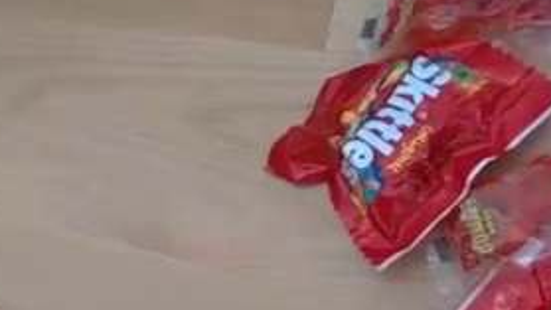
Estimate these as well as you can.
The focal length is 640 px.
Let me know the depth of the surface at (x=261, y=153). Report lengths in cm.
25.4 cm.

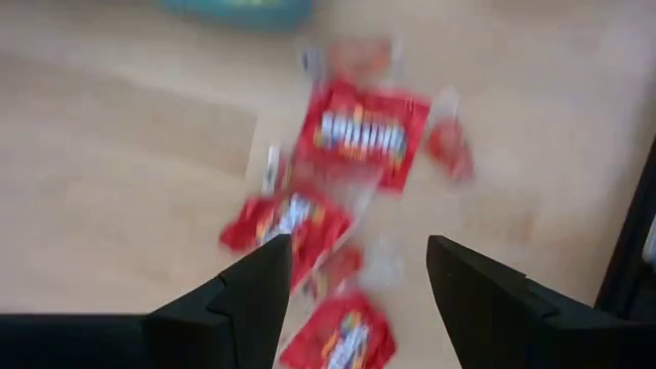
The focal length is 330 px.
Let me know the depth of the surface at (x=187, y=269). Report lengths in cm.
24.6 cm.

